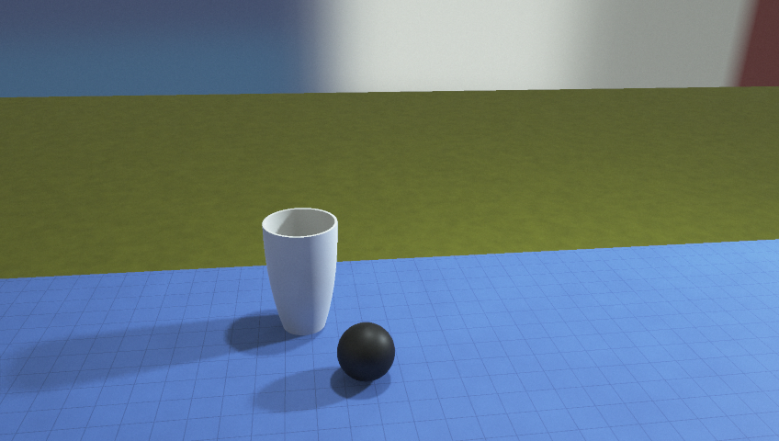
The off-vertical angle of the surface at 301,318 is 12 degrees.
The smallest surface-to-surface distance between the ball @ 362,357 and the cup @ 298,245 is 5.4 cm.
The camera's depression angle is 23 degrees.
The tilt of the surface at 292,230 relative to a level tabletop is 88 degrees.
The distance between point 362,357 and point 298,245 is 12.0 cm.
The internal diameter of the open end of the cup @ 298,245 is 6.7 cm.
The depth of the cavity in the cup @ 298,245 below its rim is 11.2 cm.
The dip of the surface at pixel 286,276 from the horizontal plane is 86 degrees.
